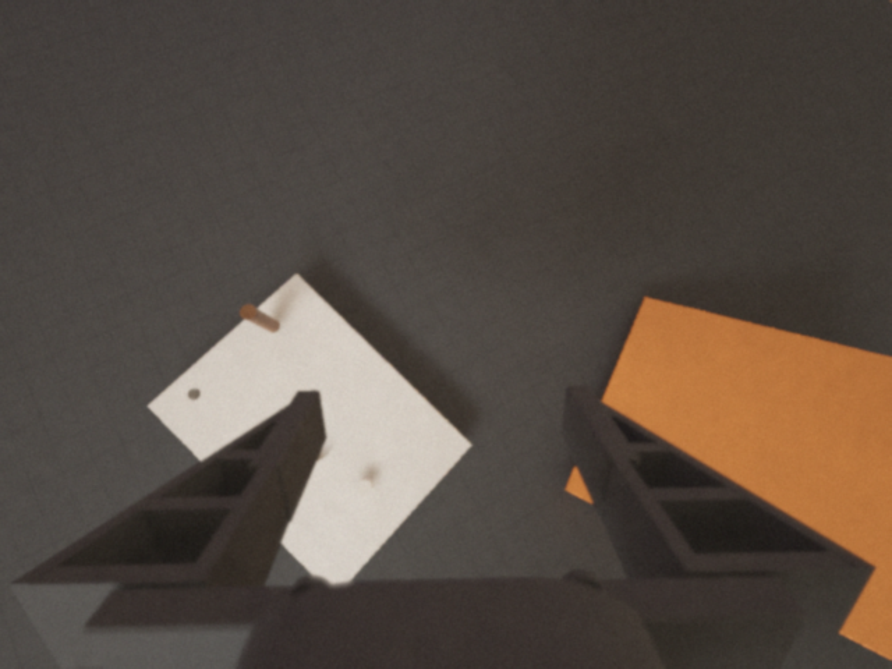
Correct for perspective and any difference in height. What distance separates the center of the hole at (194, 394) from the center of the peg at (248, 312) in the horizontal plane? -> About 1.7 in
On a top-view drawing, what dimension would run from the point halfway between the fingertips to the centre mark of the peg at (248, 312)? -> About 3.2 in
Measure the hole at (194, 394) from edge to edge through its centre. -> About 0.2 in
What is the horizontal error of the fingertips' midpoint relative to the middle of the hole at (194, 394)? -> About 4.1 in
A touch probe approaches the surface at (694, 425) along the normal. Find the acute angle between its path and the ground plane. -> About 58 deg
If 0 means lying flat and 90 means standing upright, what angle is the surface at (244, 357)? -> About 0 deg
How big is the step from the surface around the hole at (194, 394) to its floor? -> About 0.2 in
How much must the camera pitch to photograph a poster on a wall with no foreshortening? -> About 79 deg
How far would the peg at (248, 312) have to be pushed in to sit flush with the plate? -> About 1.2 in
